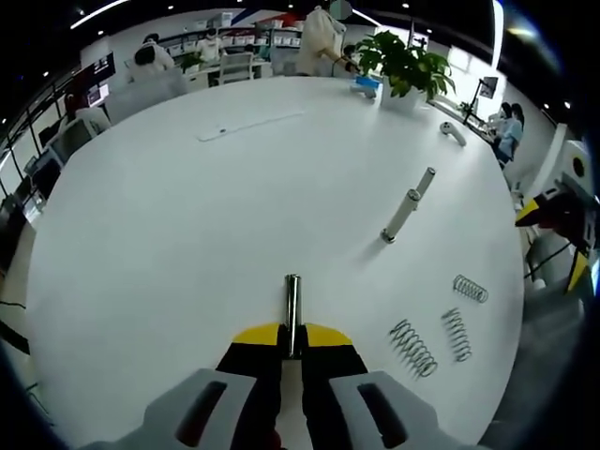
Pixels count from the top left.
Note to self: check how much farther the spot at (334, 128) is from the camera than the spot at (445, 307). 0.209m
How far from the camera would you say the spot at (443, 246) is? 0.183m
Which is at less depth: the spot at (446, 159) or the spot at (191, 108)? the spot at (446, 159)
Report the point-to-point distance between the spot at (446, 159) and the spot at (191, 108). 0.701m
